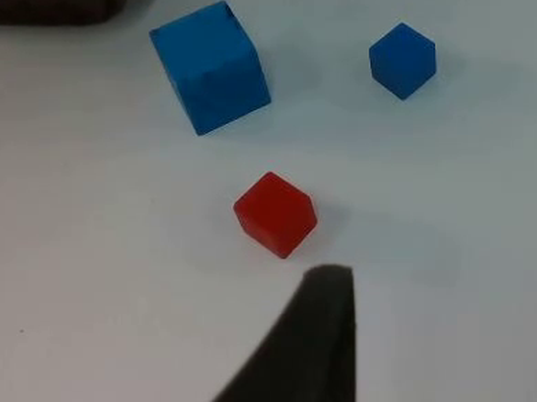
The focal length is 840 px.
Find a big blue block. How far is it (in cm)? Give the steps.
Location: (209, 66)
Opposite edges: (189, 14), (237, 118)
Size in the image = √((237 − 189)² + (118 − 14)²) = 115 px
Actual size ≈ 6.8 cm
Distance = focal length × actual size ÷ size in the image = 840 × 6.8 ÷ 115 = 49.7 cm
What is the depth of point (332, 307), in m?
0.10
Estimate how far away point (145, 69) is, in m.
0.54
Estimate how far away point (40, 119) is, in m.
0.52
